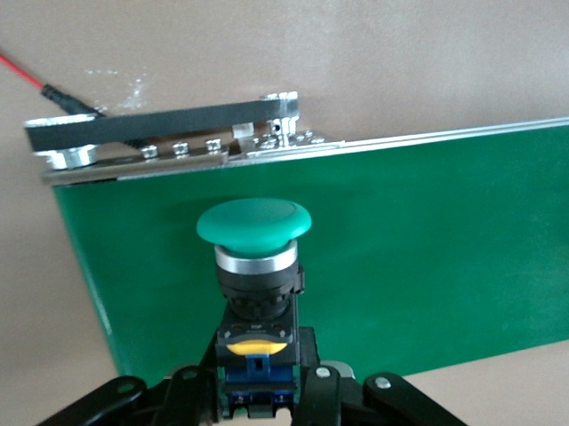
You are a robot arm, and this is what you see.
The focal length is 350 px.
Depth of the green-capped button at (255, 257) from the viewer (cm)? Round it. 11 cm.
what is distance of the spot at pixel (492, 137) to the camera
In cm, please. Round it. 17 cm.
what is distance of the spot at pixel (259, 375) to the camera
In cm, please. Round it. 11 cm.
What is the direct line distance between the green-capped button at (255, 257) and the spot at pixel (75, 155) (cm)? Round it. 10 cm.
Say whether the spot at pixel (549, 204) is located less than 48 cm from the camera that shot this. Yes.
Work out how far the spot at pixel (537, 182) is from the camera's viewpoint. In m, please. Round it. 0.19 m.
